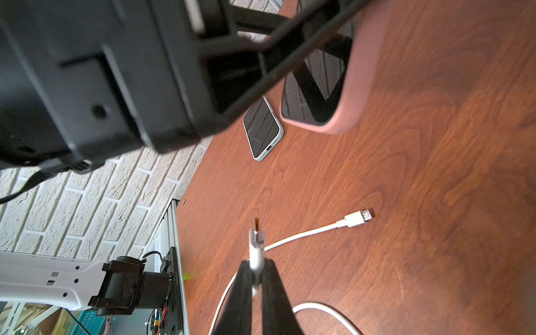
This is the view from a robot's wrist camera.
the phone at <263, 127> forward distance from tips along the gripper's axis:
29.3 centimeters
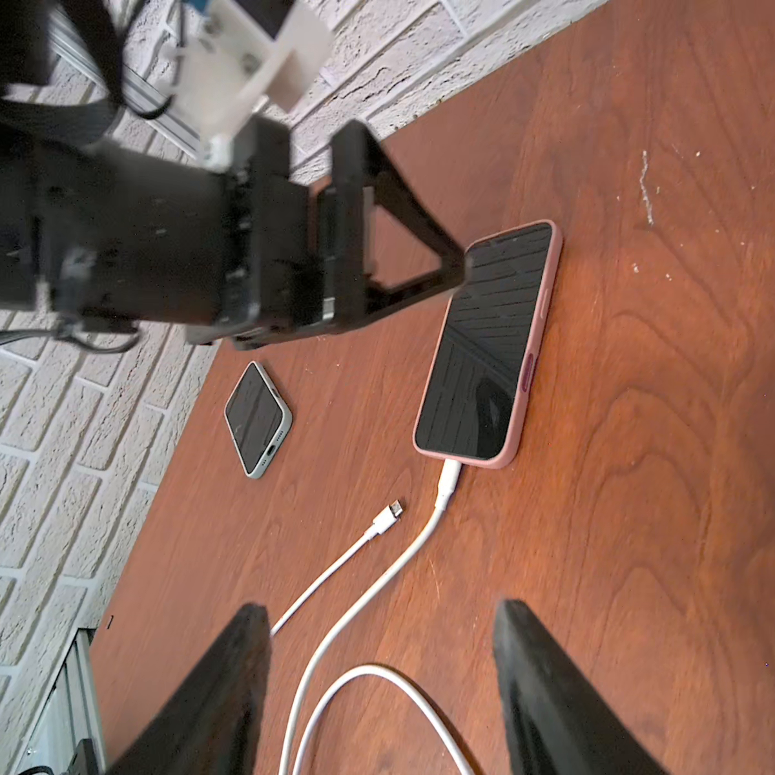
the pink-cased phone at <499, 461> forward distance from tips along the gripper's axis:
13.1 centimeters
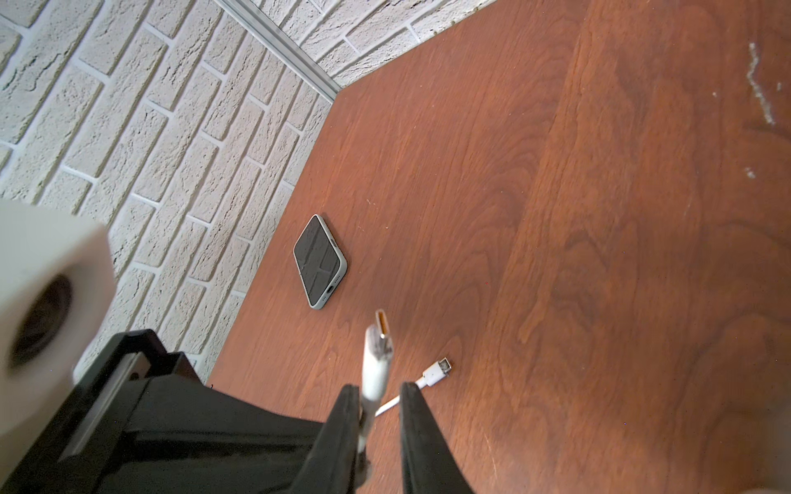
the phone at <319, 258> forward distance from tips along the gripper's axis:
28.1 centimeters
